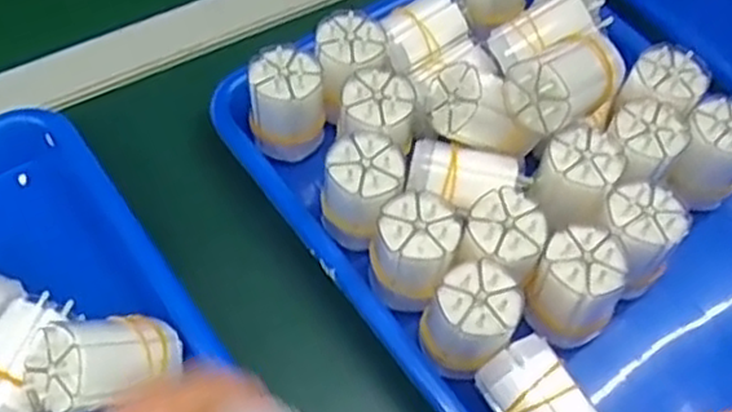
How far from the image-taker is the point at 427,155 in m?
0.424

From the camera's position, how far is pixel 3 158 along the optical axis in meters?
0.437

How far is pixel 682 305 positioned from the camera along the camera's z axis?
1.429 feet

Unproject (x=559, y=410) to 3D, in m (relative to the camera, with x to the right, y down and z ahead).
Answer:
(0.085, 0.090, 0.360)

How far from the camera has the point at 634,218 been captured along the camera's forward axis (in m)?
0.386

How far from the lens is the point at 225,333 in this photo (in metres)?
0.429

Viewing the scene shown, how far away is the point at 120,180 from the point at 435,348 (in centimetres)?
21.2

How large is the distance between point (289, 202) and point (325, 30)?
97 mm

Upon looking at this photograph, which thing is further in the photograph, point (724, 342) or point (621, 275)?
point (724, 342)

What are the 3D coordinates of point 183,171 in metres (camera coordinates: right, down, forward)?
(-0.108, -0.021, 0.481)

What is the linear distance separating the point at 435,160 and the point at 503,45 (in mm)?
83

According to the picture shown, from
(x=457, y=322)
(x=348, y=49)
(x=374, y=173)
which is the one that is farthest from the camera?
(x=348, y=49)

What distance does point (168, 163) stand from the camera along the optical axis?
18.93 inches

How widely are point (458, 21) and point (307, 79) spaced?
11.8 centimetres

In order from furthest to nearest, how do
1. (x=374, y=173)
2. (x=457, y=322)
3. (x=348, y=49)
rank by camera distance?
(x=348, y=49) → (x=374, y=173) → (x=457, y=322)

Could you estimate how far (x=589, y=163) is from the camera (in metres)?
0.402

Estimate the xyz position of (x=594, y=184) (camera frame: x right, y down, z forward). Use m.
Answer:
(0.111, -0.011, 0.397)

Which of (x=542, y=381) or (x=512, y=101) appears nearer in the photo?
(x=542, y=381)

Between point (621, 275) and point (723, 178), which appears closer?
point (621, 275)

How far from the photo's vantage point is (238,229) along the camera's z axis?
0.465m

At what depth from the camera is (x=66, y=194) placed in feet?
1.426

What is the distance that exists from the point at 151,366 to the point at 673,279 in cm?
27.2
